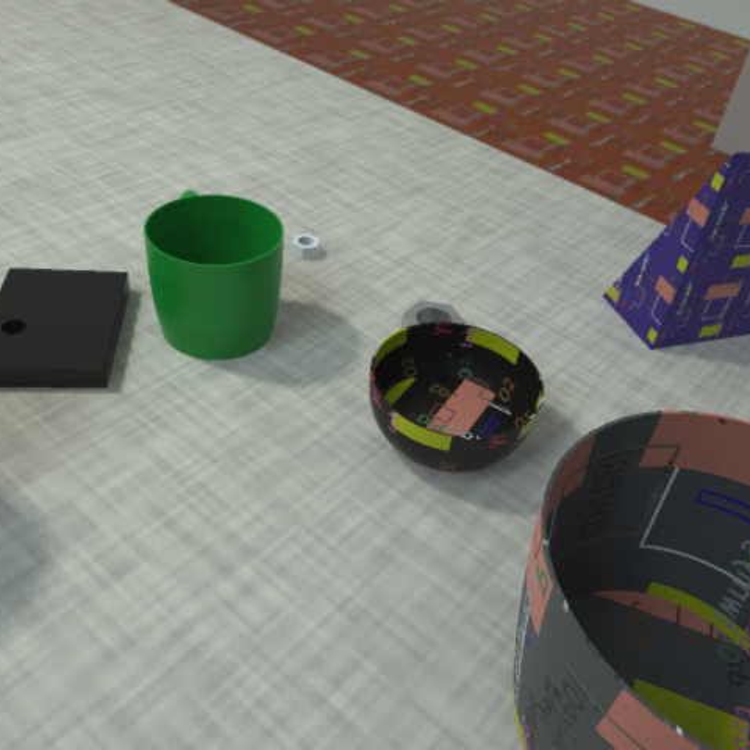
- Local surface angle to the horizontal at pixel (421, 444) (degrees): 84
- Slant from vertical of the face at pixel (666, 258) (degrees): 0
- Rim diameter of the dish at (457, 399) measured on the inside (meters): 0.08
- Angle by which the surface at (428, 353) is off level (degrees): 75
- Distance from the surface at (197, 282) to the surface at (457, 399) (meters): 0.14
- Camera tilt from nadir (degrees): 49
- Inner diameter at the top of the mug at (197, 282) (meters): 0.07
